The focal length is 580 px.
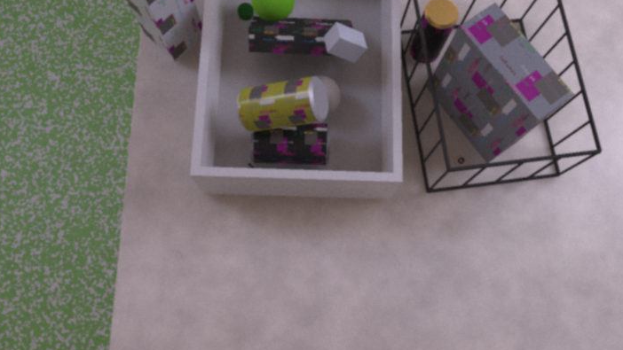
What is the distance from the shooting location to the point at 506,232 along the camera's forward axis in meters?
0.936

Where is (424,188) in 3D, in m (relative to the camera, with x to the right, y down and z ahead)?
(0.185, 0.022, 0.951)

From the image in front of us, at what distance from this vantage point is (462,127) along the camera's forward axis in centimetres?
96.2

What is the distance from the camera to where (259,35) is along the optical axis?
912mm

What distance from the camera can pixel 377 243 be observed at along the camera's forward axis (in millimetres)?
927

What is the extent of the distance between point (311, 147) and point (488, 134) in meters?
0.275

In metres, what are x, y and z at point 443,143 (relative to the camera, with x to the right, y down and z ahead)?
(0.186, -0.045, 0.820)

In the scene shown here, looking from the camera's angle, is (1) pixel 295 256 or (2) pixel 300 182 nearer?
(2) pixel 300 182

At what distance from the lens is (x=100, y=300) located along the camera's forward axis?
5.640 ft

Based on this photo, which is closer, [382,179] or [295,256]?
[382,179]

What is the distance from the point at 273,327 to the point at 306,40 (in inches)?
17.59

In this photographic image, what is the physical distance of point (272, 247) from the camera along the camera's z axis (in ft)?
3.026

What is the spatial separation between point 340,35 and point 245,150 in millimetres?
245

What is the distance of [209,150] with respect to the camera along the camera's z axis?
908 mm

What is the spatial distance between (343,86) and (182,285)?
41.6 centimetres

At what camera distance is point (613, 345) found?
35.29 inches

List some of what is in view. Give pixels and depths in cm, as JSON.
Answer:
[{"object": "box", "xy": [495, 83], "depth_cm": 79.3}, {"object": "can", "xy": [282, 104], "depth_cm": 82.4}, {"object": "block", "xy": [345, 42], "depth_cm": 86.3}]
